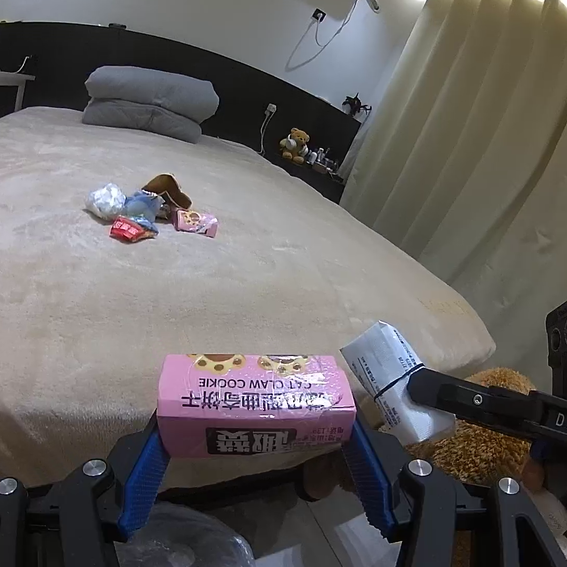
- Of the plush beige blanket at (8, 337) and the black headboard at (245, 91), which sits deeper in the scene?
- The black headboard.
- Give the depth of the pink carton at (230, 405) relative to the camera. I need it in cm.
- 9.7 centimeters.
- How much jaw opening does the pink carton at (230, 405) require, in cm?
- 3.4 centimeters.
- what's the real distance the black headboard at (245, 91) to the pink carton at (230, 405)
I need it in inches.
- 89.2 inches.
